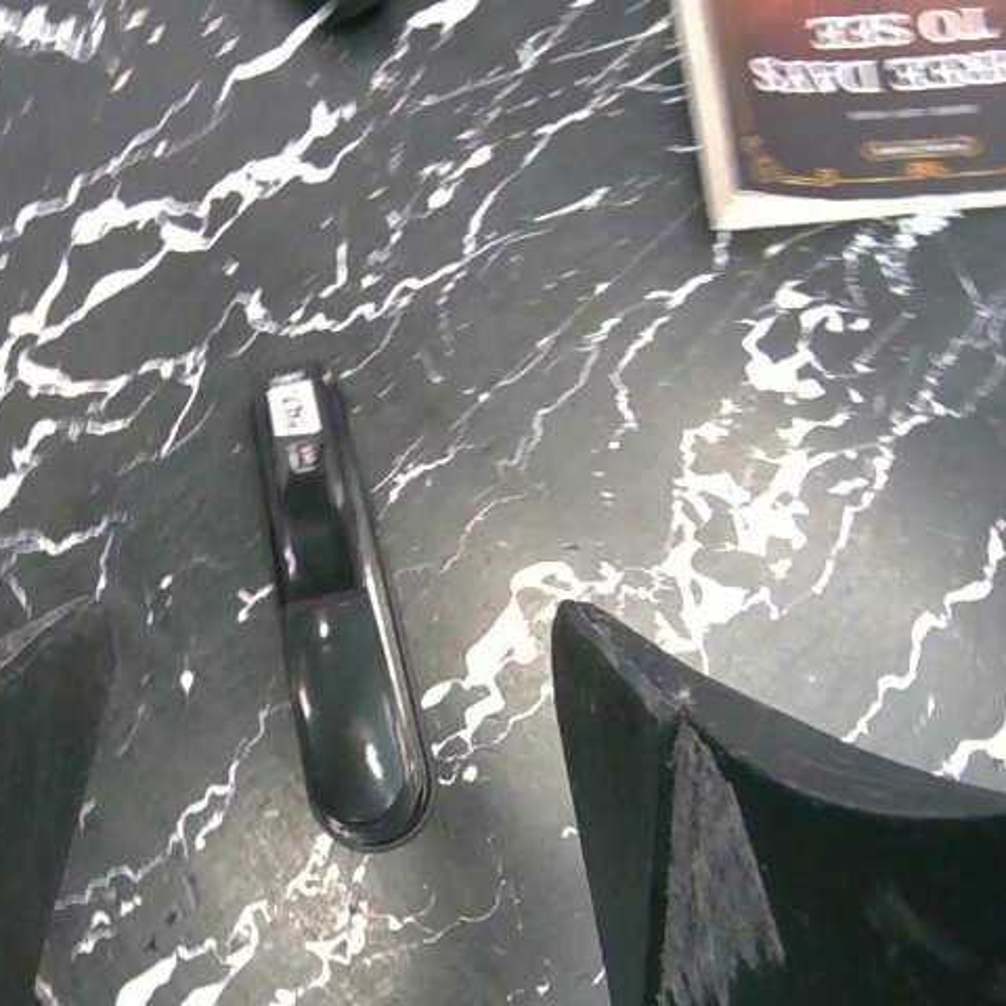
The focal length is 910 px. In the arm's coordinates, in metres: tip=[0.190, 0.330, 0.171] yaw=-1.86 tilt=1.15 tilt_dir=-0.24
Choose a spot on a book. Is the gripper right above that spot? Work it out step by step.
Book: at (881, 105)
Going straight down, the gripper lands at: (391, 686)
Offset right in the picture: about 0.177 m
Offset up in the picture: about 0.200 m
Picture right, in the arm's axes = (cos(yaw), sin(yaw)) = (cos(-1.86), sin(-1.86)) = (-0.285, -0.958)
Picture up, in the arm's axes = (-sin(yaw), cos(yaw)) = (0.958, -0.285)
Move = offset right * picture right + offset up * picture up = 0.177 * (-0.285, -0.958) + 0.200 * (0.958, -0.285) = (0.141, -0.227) m
New position = tip + move = (0.190, 0.330) + (0.141, -0.227) = (0.331, 0.103) m
Length of the move = sqrt(0.141^2 + (-0.227)^2) = 0.267 m
Lined up (within 0.02 m)? 0.267 >= 0.02, so no
